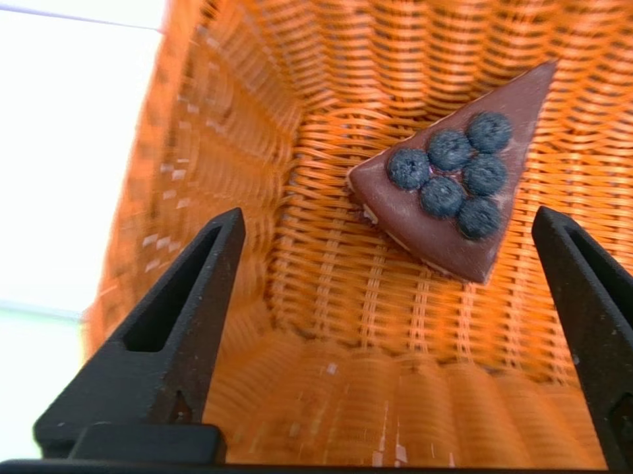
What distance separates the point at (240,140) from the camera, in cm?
19.1 cm.
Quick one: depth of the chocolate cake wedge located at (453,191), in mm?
I'd estimate 151 mm.
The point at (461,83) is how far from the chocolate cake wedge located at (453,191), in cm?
Estimated: 7.2 cm.
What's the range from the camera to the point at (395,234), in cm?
Looks like 16.4 cm.
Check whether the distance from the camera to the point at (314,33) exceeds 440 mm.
No.
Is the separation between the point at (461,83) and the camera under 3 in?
No.
